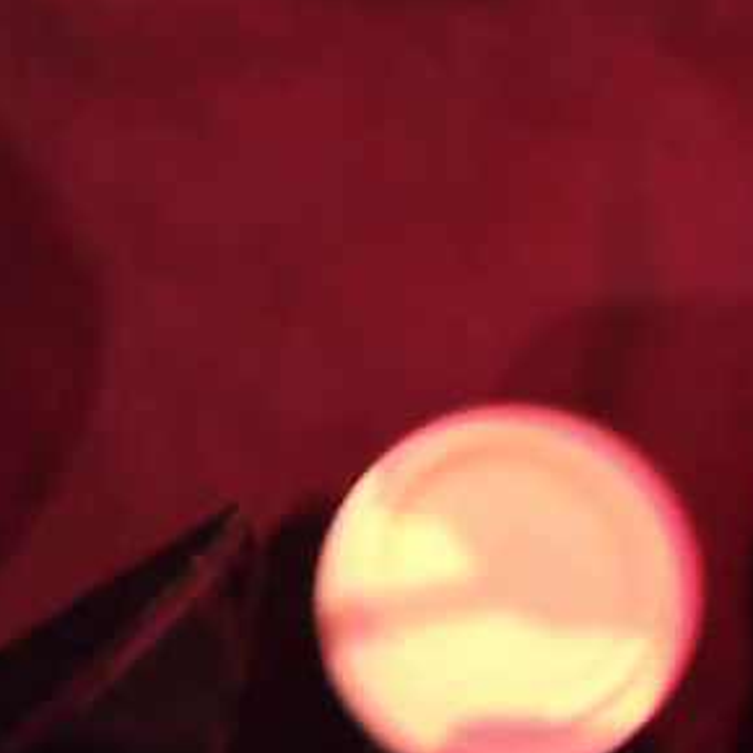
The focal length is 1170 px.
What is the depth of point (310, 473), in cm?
15.1
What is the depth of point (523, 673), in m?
0.109
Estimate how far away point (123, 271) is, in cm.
15.3
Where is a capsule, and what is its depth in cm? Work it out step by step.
Pixel: (510, 595)
Endpoints: (368, 734), (642, 461)
Apparent span = sqrt((642 - 368)**2 + (734 - 461)**2) = 387 px
Actual span ~ 3.7 cm
Depth = focal length * actual span / apparent span = 1170 * 3.7 / 387 = 11.2 cm
